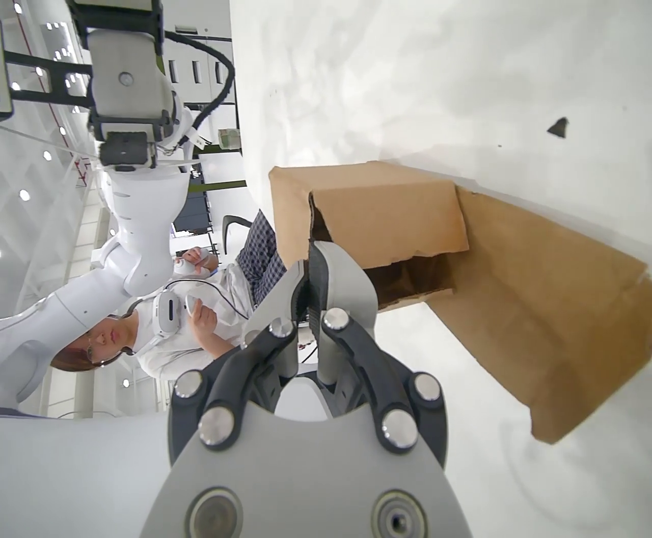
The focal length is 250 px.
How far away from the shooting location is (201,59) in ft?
3.884

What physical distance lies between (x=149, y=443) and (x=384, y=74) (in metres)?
0.488

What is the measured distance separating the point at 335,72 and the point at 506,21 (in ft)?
0.446

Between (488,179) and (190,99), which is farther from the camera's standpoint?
(190,99)

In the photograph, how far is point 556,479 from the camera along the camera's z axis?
0.116 meters

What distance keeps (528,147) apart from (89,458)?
0.506 m

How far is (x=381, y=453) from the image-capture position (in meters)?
0.051

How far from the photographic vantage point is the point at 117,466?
10.52 inches

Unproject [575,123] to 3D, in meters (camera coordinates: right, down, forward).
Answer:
(0.098, -0.051, 0.082)

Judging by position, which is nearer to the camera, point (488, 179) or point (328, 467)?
point (328, 467)

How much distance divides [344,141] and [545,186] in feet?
0.513

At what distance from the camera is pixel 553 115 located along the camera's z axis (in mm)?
88

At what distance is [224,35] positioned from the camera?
43.32 inches

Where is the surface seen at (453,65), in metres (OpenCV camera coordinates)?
(0.068, -0.097, 0.117)

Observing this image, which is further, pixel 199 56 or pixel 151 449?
pixel 199 56

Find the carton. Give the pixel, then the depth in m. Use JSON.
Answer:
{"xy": [367, 215], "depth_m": 0.116}

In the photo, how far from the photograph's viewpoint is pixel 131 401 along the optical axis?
3491 millimetres

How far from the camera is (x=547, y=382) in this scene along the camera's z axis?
11.0cm
